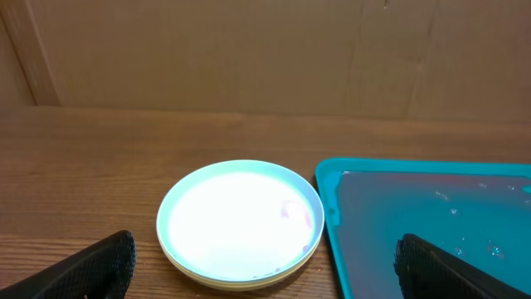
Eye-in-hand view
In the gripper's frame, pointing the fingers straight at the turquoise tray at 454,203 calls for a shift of 256 millimetres right and 153 millimetres down.
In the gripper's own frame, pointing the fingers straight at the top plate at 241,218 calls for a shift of 31 millimetres left and 147 millimetres down.
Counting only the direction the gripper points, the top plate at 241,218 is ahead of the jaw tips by 187 millimetres.
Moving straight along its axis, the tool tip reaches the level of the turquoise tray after 226 millimetres.
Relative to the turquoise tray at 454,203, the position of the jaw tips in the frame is lower.
